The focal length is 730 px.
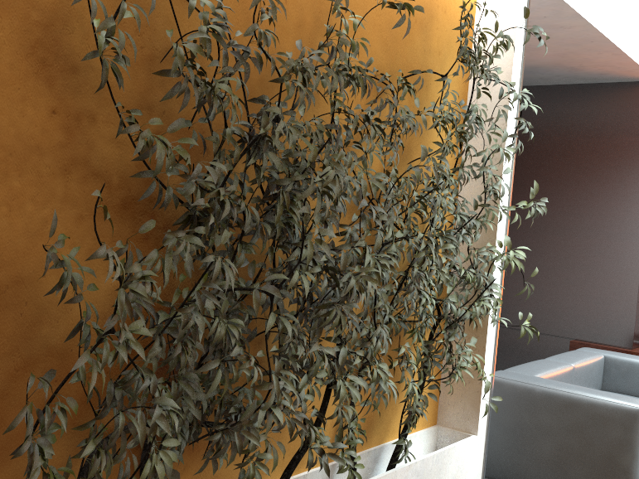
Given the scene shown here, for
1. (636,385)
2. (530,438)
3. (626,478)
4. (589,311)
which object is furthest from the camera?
(589,311)

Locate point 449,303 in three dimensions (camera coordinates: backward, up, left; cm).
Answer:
(-363, -31, -63)

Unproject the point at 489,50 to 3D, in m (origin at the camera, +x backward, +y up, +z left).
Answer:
(-4.15, 1.06, -0.95)

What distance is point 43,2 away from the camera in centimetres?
203

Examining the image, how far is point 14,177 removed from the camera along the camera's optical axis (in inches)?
79.1

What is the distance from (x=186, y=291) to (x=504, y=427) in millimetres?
3011

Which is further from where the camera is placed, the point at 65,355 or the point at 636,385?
the point at 636,385

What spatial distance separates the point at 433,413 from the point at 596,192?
3587 mm

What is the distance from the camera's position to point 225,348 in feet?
8.25

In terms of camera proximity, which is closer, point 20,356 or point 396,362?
point 20,356

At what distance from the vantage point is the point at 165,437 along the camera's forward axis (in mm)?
2385

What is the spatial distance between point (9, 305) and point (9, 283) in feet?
0.21

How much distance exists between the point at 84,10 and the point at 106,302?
0.89 meters

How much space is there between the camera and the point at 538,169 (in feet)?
23.7

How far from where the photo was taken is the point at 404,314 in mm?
3858

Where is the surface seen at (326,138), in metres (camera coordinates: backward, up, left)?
(-3.17, 0.43, -0.03)

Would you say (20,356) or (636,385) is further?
(636,385)

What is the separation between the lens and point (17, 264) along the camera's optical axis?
204cm

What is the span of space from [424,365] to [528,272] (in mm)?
3918

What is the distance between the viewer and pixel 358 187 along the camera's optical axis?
2670 mm

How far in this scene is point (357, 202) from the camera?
122 inches

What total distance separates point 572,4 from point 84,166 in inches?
144

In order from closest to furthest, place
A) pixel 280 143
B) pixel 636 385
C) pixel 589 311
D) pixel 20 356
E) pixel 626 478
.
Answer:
pixel 20 356 → pixel 280 143 → pixel 626 478 → pixel 636 385 → pixel 589 311
